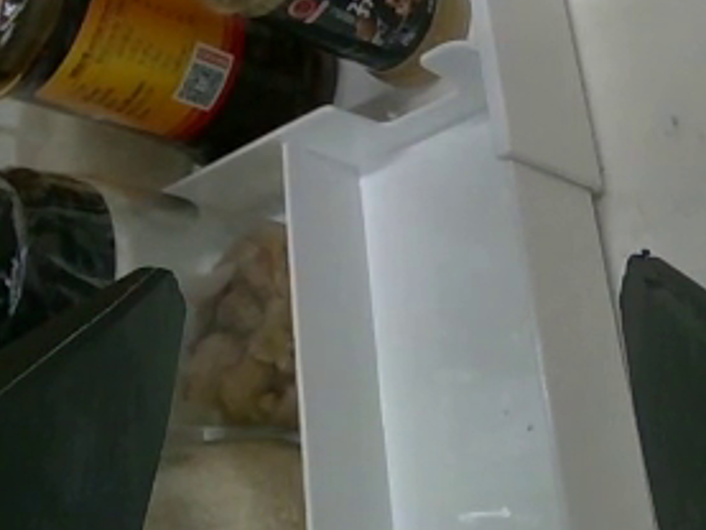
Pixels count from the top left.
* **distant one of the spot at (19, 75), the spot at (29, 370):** The spot at (19, 75)
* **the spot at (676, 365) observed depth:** 11.7 centimeters
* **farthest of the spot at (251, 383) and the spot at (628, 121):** The spot at (251, 383)
